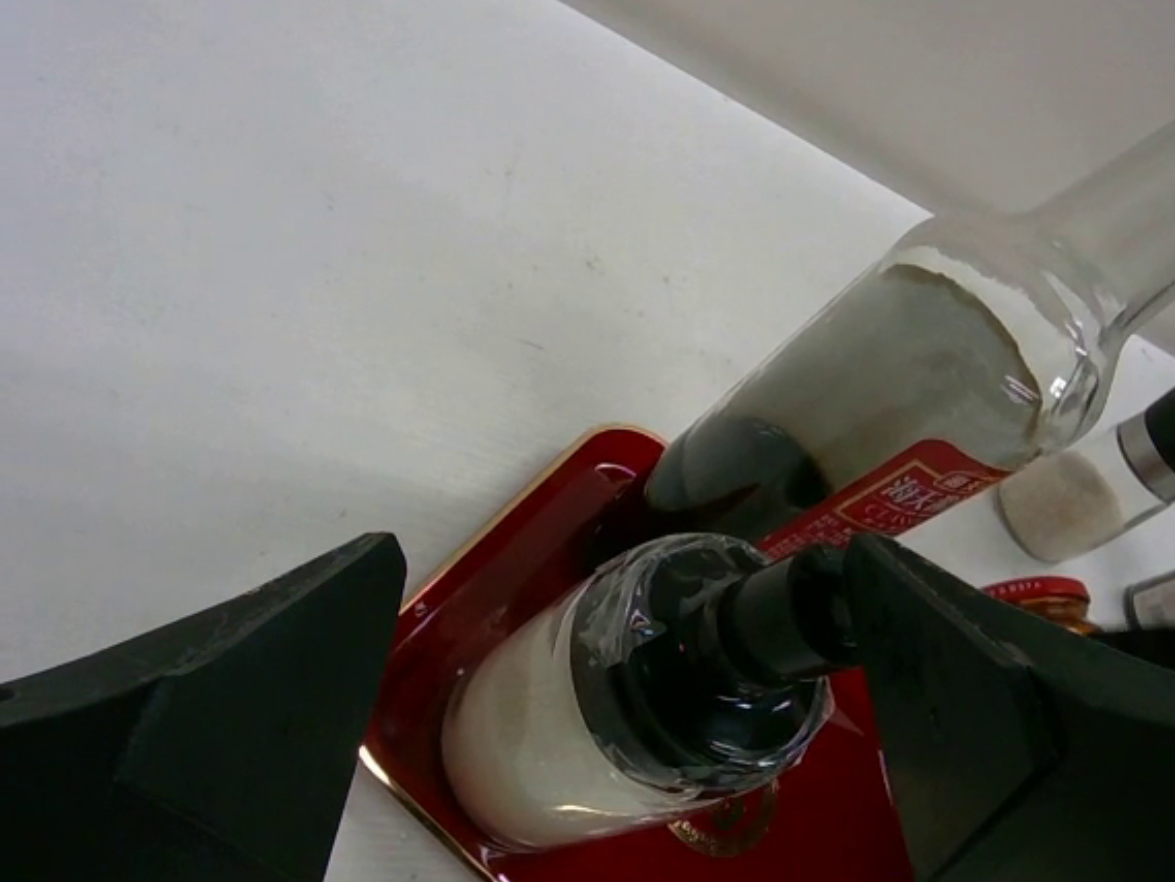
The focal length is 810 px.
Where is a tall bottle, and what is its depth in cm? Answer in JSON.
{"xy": [961, 362], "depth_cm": 18.4}
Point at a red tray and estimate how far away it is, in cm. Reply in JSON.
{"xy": [818, 874], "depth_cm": 29.4}
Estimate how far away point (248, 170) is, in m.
0.311
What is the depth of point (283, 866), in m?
0.102
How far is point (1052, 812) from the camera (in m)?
0.075
